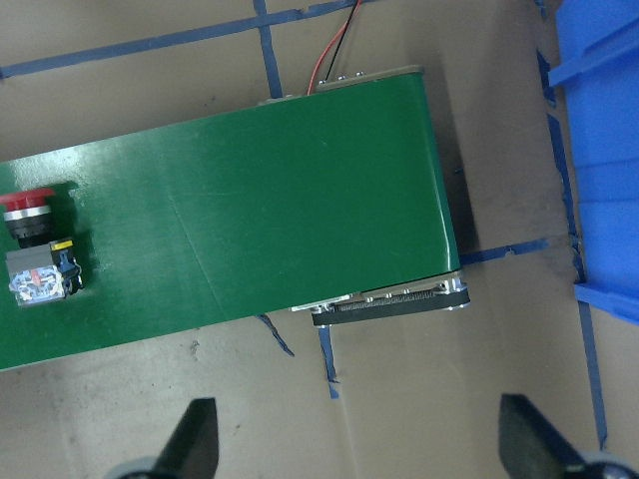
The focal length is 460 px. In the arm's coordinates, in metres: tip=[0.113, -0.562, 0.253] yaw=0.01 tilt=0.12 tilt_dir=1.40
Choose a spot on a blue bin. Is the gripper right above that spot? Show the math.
Blue bin: at (597, 72)
Going straight down, the gripper lands at: (331, 312)
Gap right in the picture ≈ 0.209 m
Gap up in the picture ≈ 0.183 m
Picture right, in the arm's axes = (cos(yaw), sin(yaw)) = (cos(0.01), sin(0.01)) = (1.000, 0.010)
Picture up, in the arm's axes = (-sin(yaw), cos(yaw)) = (-0.010, 1.000)
Move = gap right * picture right + gap up * picture up = 0.209 * (1.000, 0.010) + 0.183 * (-0.010, 1.000) = (0.207, 0.185) m
Goal = tip + move = (0.113, -0.562) + (0.207, 0.185) = (0.320, -0.377) m
Distance to move = sqrt(0.207^2 + 0.185^2) = 0.278 m
Lined up (within 0.02 m)? 0.278 >= 0.02, so no
